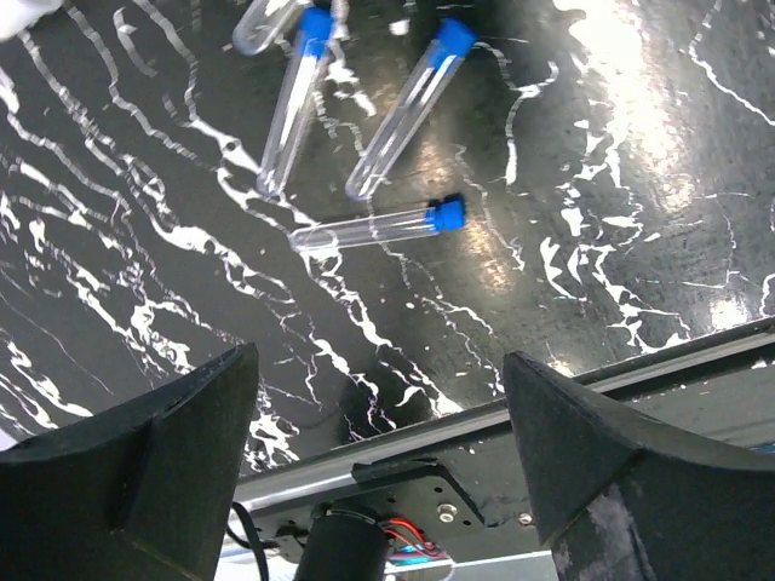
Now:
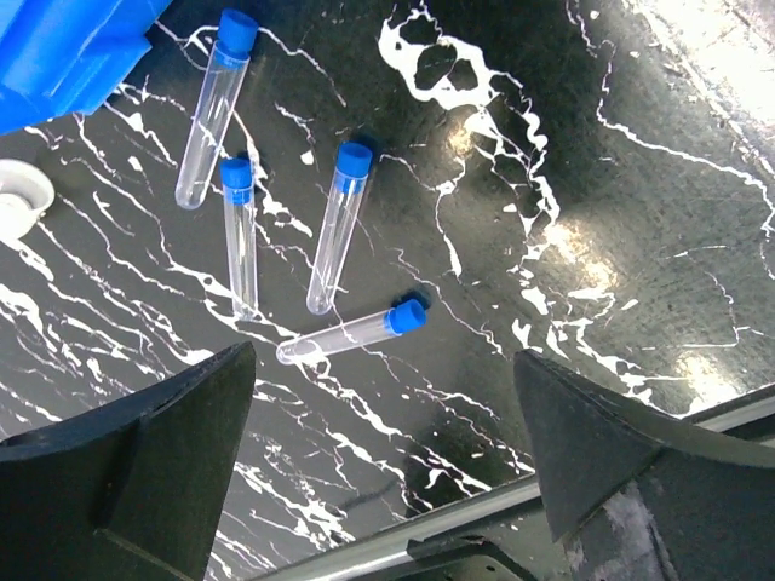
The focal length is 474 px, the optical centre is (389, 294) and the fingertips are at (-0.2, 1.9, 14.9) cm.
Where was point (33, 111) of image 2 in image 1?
out of view
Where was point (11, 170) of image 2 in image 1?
out of view
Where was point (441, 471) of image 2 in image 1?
[418, 389]
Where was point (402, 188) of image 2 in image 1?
[485, 82]
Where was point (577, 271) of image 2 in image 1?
[618, 198]
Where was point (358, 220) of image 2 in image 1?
[432, 107]
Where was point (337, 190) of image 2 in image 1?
[427, 65]
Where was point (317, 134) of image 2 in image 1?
[420, 3]
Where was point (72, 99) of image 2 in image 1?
out of view
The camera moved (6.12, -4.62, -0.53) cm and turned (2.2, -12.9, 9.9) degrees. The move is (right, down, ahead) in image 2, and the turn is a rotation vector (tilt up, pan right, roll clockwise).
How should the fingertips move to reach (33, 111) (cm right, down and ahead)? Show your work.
Same point in image 1: out of view, so can't triangulate
Estimated depth ≈ 16.3 cm
Right of the camera ≈ -12.4 cm
Down from the camera ≈ -6.4 cm
Offset = (right, down, depth) − fingertips = (-12.4, -6.4, 16.3) − (-0.2, 1.9, 14.9) = (-12.2, -8.3, 1.4) cm
Is that point where the fingertips would close? no
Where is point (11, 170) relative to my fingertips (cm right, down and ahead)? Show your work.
Same point in image 1: out of view, so can't triangulate
Estimated depth ≈ 23.3 cm
Right of the camera ≈ -18.8 cm
Down from the camera ≈ -6.2 cm
Offset = (right, down, depth) − fingertips = (-18.8, -6.2, 23.3) − (-0.2, 1.9, 14.9) = (-18.6, -8.1, 8.4) cm
Is that point where the fingertips would close? no
